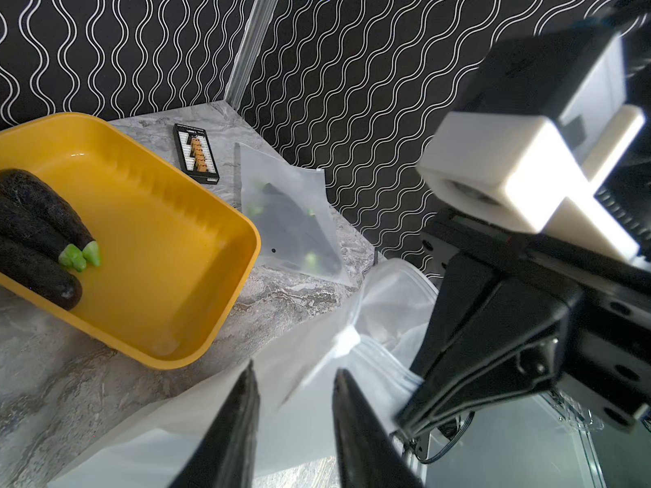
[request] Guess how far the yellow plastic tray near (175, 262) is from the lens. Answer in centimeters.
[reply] 41.0 centimeters
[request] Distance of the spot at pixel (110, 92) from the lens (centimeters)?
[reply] 46.8 centimeters
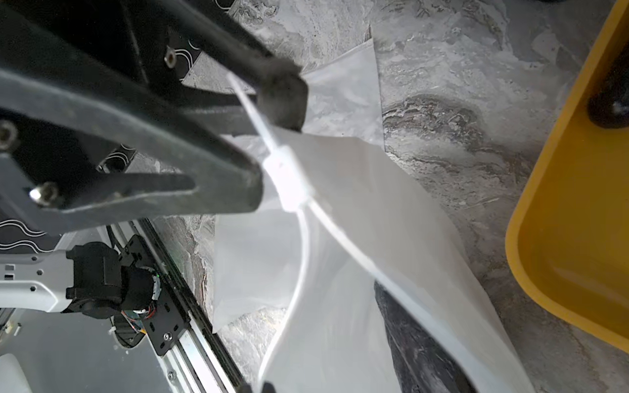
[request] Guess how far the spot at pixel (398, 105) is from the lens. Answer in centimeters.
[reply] 42.9 centimeters
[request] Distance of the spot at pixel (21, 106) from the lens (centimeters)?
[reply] 6.6 centimeters
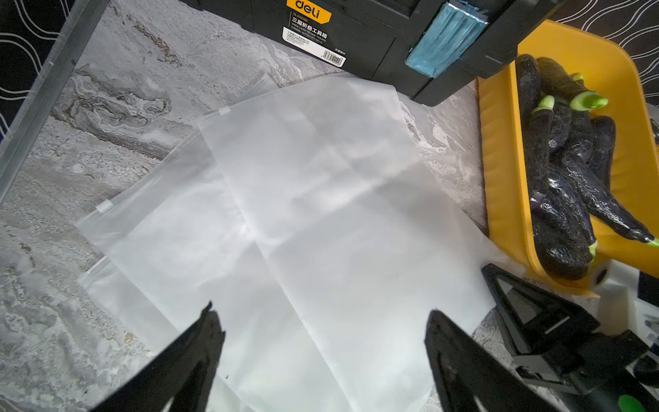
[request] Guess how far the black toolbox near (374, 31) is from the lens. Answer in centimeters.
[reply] 24.5 centimeters
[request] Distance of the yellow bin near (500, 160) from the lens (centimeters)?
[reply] 30.7 centimeters
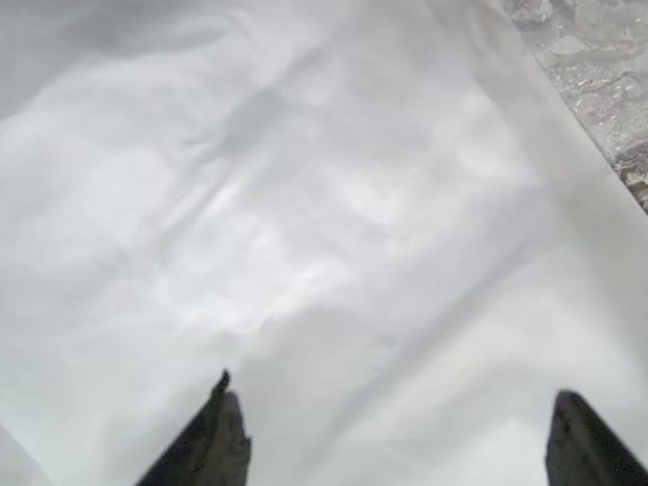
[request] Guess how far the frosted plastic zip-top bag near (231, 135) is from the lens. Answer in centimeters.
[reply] 21.0 centimeters
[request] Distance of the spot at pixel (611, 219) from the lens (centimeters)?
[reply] 22.9 centimeters
